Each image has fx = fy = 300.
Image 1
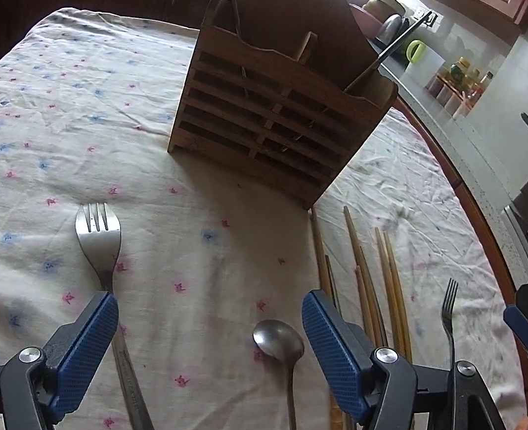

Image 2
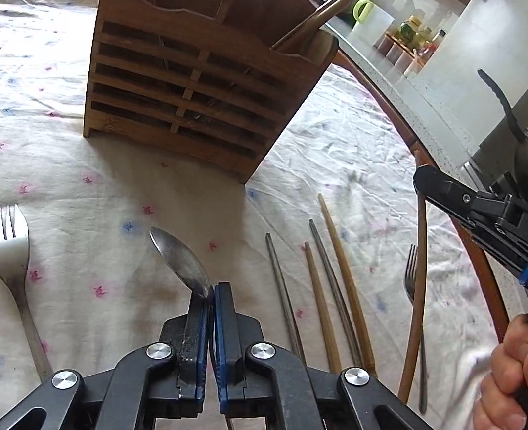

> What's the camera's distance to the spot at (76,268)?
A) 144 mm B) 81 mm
A)
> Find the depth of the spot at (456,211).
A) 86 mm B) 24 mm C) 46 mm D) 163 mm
D)
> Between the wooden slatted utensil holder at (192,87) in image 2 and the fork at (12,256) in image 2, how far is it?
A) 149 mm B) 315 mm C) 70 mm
A)
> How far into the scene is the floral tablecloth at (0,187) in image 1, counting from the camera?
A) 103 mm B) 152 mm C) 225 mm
B)
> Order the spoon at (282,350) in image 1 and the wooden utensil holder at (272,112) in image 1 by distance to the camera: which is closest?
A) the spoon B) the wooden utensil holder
A)
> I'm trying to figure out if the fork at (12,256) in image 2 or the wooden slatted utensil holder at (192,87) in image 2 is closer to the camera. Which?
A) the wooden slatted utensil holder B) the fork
B)
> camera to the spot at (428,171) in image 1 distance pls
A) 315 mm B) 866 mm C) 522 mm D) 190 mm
C)
